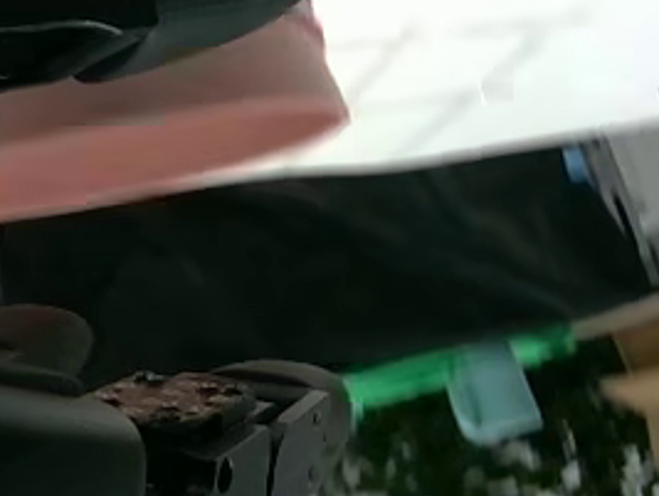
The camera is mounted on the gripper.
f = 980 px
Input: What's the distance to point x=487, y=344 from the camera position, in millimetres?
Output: It's 1058 mm away.
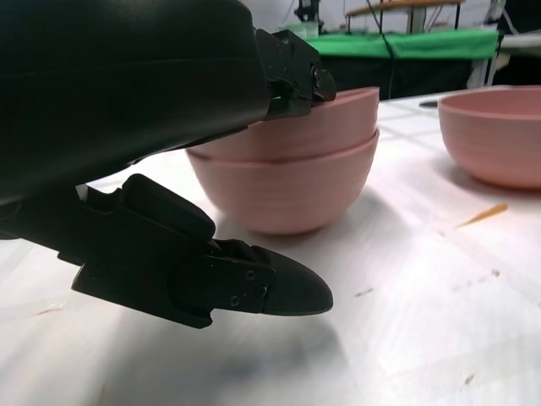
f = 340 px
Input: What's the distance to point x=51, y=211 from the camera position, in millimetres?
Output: It's 75 mm away.
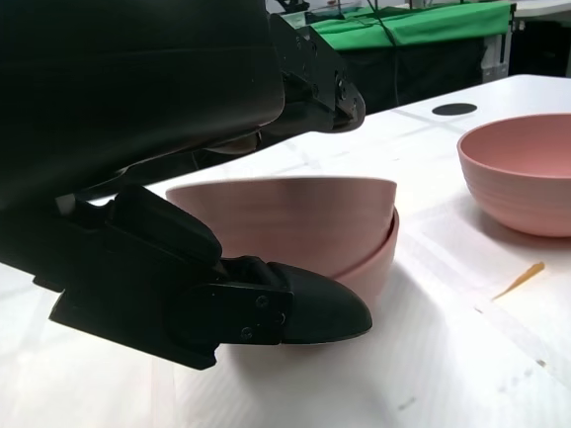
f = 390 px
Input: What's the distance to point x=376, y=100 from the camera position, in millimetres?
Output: It's 955 mm away.
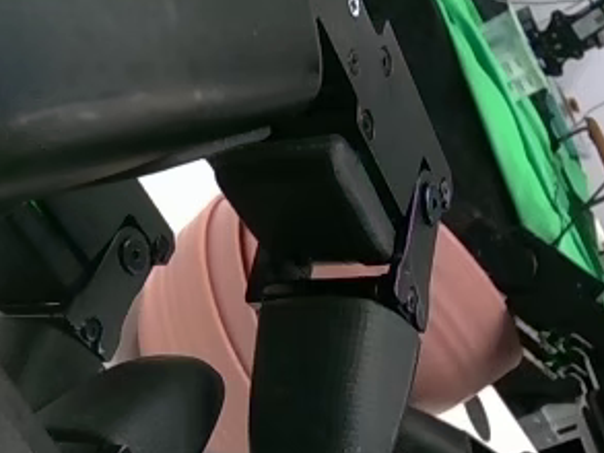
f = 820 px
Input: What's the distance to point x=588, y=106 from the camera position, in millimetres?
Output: It's 2337 mm away.
